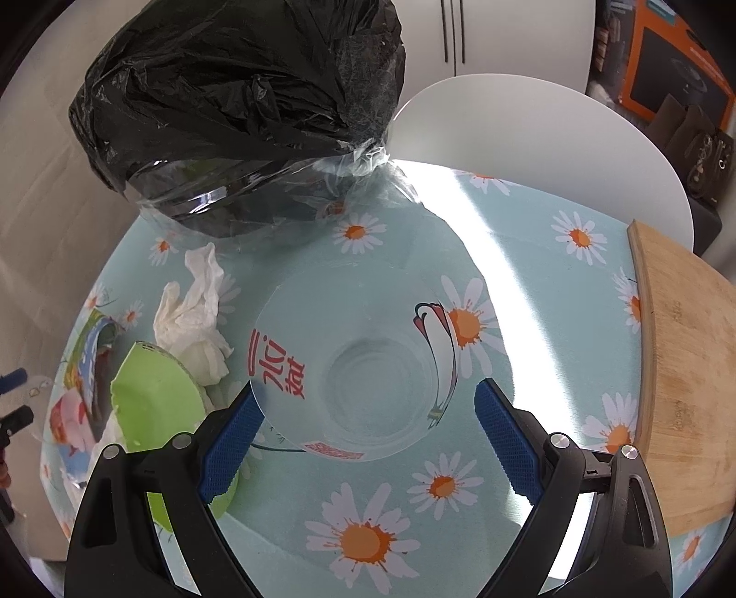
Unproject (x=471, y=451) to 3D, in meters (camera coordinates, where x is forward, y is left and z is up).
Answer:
(0.126, -0.054, -0.076)

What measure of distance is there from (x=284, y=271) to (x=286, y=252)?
18 millimetres

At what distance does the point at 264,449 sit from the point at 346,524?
0.208 ft

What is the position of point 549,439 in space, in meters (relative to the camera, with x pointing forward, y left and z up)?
(0.066, -0.056, -0.041)

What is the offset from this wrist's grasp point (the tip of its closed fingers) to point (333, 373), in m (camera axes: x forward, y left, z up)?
(0.023, 0.020, -0.001)

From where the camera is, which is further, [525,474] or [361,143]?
[361,143]

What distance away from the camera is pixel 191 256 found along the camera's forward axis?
15.1cm

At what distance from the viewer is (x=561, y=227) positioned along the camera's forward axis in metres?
0.181

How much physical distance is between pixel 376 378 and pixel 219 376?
0.096 meters

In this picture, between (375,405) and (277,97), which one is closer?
(277,97)

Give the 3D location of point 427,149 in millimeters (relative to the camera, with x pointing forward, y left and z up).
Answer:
(264, -63, 166)

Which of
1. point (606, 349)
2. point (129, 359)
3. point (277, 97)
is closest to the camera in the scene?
point (277, 97)

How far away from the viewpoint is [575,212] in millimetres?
185

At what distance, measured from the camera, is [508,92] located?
0.215 metres

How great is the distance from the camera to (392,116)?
153 mm

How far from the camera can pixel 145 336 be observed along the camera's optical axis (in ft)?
0.642

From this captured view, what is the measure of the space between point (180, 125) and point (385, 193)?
0.567ft

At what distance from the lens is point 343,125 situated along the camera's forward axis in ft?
0.410

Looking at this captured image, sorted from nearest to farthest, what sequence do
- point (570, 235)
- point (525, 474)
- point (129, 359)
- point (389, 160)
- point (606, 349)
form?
point (525, 474), point (129, 359), point (606, 349), point (570, 235), point (389, 160)

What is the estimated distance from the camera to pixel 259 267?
0.205 m

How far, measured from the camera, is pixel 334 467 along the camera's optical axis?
0.436 ft

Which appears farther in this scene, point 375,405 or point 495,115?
point 495,115

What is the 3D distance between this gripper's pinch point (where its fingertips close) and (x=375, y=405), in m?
0.024

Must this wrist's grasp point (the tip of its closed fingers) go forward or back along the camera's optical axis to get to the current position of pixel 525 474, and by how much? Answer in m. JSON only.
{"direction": "back", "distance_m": 0.066}

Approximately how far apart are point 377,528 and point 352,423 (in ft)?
0.202

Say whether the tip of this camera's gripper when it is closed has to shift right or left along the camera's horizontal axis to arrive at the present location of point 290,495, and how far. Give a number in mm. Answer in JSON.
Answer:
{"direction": "left", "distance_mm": 44}

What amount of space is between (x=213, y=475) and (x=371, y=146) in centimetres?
18.4
